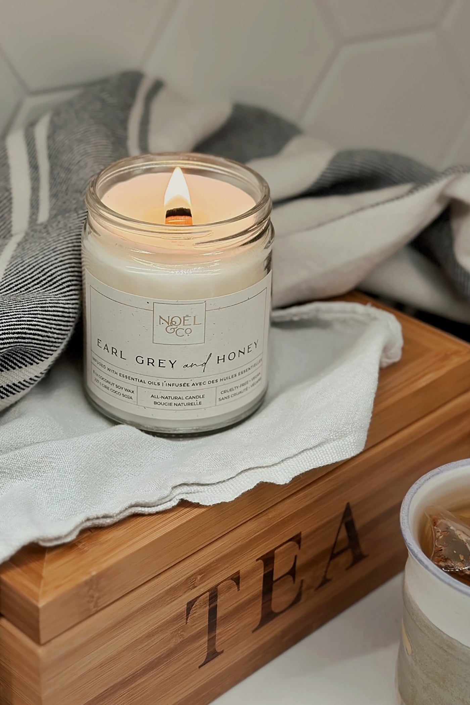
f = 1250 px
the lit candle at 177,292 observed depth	457 millimeters
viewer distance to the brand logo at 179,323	462 millimeters
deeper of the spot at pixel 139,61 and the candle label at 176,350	the spot at pixel 139,61
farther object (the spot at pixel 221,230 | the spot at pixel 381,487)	the spot at pixel 381,487
